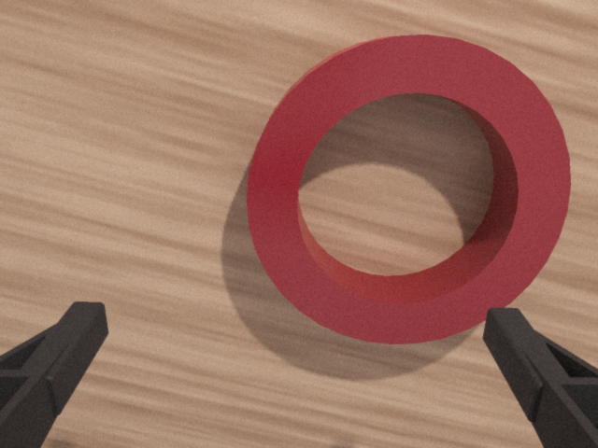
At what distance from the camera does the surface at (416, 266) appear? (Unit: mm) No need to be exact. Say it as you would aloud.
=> Two hundred ten millimetres.
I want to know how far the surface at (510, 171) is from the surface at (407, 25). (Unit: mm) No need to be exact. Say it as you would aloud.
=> Sixty-two millimetres.
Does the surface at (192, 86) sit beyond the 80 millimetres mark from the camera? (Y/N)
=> Y.
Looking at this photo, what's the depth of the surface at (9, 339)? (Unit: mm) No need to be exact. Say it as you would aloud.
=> Two hundred twenty-three millimetres.
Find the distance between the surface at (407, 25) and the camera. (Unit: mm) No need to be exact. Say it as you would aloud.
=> One hundred seventy-nine millimetres.
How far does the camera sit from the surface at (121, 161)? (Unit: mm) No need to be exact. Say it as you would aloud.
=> One hundred ninety-six millimetres.
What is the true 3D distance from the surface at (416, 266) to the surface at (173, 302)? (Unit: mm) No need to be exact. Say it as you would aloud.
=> One hundred three millimetres.
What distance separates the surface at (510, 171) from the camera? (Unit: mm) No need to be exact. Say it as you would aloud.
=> One hundred seventy-eight millimetres.
